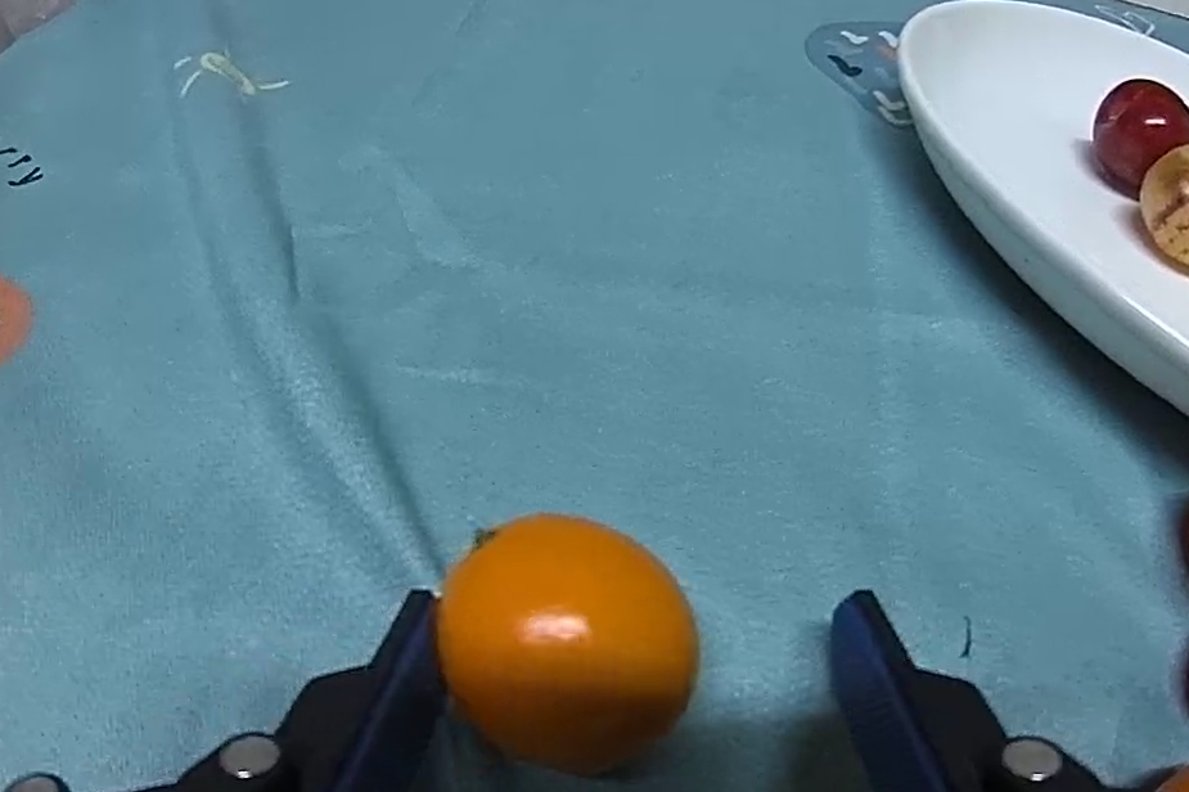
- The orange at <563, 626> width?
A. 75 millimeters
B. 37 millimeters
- B. 37 millimeters
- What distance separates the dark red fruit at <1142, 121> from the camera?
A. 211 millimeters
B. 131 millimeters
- A. 211 millimeters
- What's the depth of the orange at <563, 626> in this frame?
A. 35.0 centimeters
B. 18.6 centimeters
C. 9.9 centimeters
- C. 9.9 centimeters
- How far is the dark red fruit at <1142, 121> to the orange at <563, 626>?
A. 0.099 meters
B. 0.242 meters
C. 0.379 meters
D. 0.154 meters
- B. 0.242 meters
